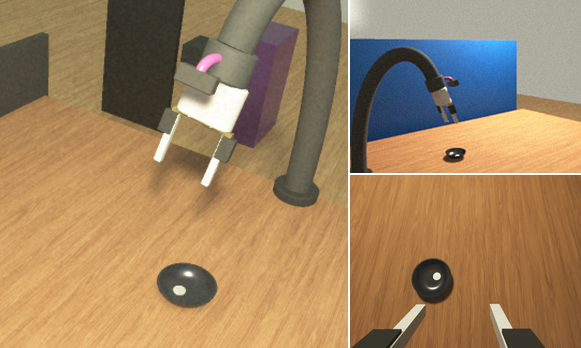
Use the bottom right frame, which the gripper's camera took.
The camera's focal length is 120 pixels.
Lining my fingers up with the coin at 436,276 takes a sideways move of 6.9 cm left.
From the hand's current position, the bowl at 426,278 is to the left.
Along the tool axis, the coin at 436,276 sits beyond the tool tip by 16.8 cm.
Ignoring sideways offset, the bowl at 426,278 is ahead of the fingertips along the tool axis by 16.5 cm.
